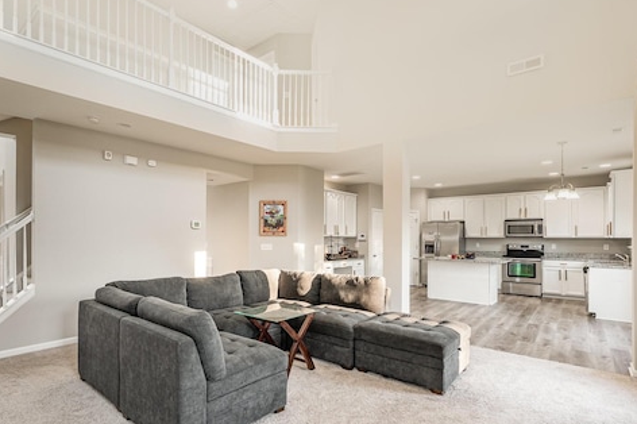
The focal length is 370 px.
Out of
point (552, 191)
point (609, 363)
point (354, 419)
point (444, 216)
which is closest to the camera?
point (354, 419)

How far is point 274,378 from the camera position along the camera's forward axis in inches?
102

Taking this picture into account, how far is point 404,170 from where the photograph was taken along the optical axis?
17.4 ft

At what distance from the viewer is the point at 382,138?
539 cm

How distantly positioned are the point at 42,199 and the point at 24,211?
410 mm

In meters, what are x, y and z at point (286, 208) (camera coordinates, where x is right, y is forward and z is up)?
(-0.61, 6.63, 0.05)

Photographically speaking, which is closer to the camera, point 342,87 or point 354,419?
point 354,419

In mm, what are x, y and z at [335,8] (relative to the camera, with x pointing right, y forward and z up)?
(234, 6174, 3308)

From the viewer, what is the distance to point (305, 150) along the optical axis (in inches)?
226

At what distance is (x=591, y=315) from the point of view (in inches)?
251

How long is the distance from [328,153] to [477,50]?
232 centimetres

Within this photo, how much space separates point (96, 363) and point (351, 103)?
472 centimetres

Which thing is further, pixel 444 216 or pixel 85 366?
pixel 444 216

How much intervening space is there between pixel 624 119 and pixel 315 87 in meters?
4.18

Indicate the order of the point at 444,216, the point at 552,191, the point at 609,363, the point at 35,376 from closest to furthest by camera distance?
1. the point at 35,376
2. the point at 609,363
3. the point at 552,191
4. the point at 444,216

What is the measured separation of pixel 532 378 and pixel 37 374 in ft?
15.2

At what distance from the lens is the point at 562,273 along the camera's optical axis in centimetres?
811

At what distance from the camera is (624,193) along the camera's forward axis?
680 cm

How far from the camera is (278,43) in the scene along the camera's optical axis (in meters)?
7.45

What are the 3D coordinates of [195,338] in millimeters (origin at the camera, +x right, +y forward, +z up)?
(-758, 2134, -771)

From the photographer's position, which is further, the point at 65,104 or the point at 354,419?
the point at 65,104

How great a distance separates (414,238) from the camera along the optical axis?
10.3 metres

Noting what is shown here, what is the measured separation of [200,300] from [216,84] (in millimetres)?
4011
